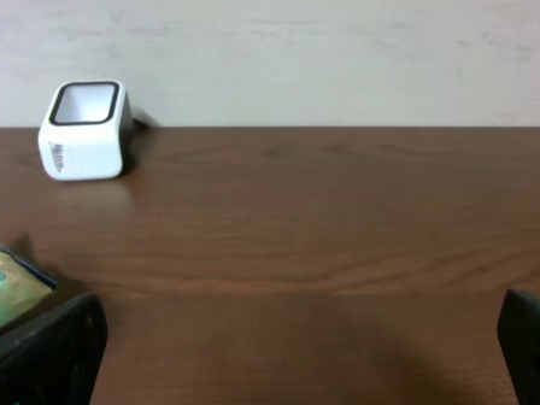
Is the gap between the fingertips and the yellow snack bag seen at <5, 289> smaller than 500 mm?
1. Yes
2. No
1. Yes

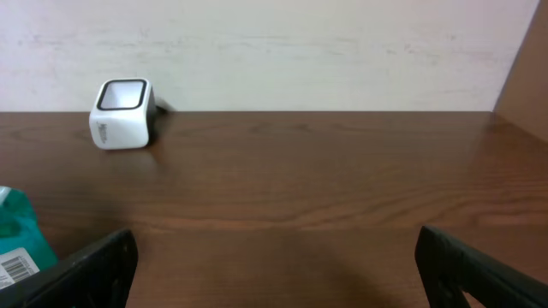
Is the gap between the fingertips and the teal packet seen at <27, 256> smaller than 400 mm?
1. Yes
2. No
1. Yes

